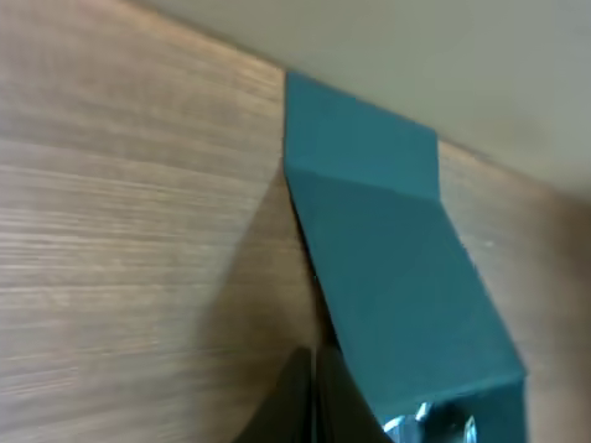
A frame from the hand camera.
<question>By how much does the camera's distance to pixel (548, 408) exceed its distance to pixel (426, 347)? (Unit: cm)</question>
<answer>23.0</answer>
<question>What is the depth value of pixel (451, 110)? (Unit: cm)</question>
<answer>39.4</answer>
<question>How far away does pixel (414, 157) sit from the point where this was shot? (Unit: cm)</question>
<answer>41.2</answer>
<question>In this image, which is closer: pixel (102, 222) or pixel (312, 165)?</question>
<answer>pixel (102, 222)</answer>
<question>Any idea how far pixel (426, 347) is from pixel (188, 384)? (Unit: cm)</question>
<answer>16.2</answer>
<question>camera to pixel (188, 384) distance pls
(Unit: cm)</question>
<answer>24.7</answer>
